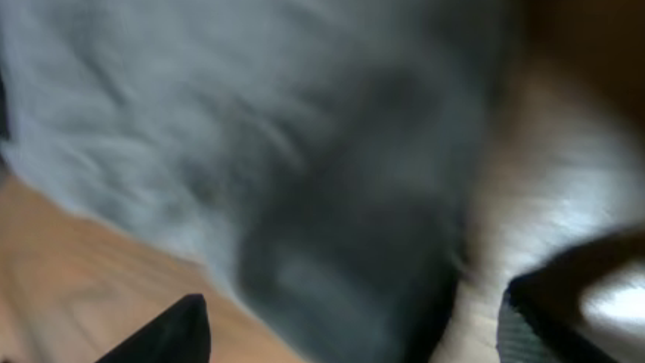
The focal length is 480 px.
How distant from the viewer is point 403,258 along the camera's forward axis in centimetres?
10.5

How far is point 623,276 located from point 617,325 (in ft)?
0.033

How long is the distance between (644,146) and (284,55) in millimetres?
72

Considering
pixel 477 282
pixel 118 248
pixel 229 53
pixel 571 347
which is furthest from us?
pixel 118 248

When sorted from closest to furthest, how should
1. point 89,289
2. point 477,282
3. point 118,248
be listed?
point 477,282
point 118,248
point 89,289

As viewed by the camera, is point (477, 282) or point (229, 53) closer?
point (477, 282)

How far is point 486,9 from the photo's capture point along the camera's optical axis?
7.2cm

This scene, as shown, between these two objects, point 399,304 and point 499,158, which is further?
point 399,304

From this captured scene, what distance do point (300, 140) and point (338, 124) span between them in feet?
0.044

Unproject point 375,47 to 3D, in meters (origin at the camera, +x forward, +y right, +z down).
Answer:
(0.088, 0.010, -0.025)

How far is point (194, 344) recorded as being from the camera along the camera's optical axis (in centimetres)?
8.7

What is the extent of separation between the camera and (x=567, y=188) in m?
0.075

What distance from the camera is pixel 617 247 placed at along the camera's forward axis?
0.073 m

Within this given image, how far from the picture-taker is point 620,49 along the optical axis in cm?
6.2

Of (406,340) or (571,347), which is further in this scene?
(406,340)

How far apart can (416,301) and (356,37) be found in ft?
0.193

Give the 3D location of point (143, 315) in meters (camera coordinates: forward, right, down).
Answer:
(0.224, -0.080, 0.060)

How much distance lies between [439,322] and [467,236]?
0.082ft

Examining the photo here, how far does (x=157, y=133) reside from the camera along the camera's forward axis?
0.151 meters

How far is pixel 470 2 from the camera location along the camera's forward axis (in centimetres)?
7.3

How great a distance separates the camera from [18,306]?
0.403 m

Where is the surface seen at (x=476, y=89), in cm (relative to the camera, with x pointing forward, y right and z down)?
(7.8, 2.6, -1.6)
